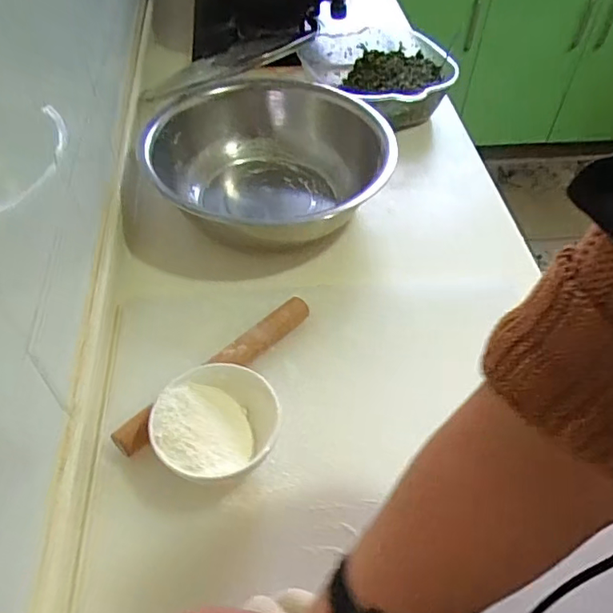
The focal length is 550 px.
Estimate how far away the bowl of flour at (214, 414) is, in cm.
50.0
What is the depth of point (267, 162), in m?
0.729
